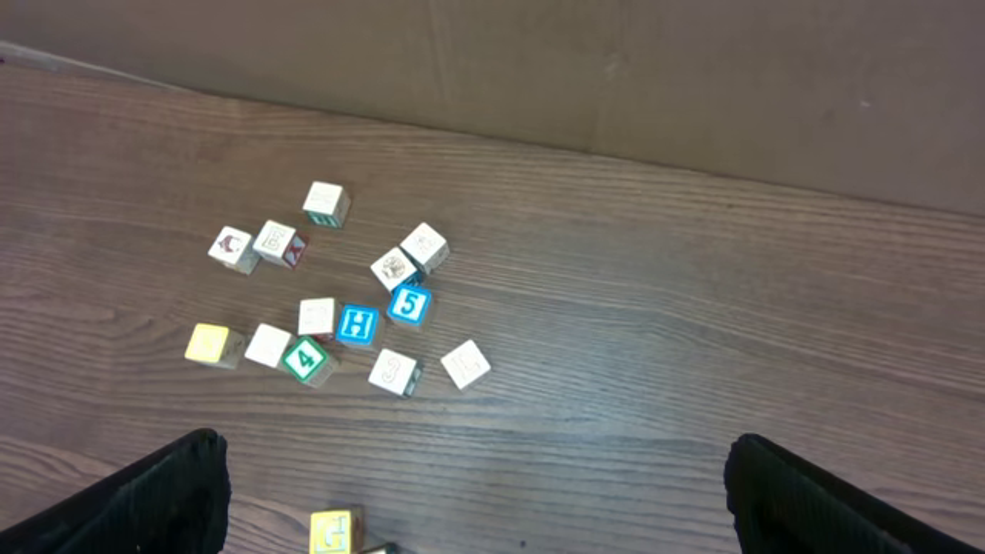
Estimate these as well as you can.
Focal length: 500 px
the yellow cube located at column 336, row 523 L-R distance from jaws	Left: 11.1 centimetres
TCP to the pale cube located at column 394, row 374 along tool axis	25.9 centimetres
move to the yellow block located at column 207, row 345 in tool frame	Left: 23.8 centimetres, down: 15.6 centimetres, forward: 28.1 centimetres
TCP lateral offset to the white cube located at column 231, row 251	Left: 23.4 centimetres
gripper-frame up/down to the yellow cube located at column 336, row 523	Down: 24.4 centimetres
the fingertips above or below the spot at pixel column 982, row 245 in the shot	Below
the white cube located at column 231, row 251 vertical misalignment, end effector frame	Down: 9.7 centimetres
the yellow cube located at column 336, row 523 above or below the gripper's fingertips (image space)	Below
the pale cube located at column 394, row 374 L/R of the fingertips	Left
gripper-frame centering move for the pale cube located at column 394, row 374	Left: 7.6 centimetres, down: 16.8 centimetres
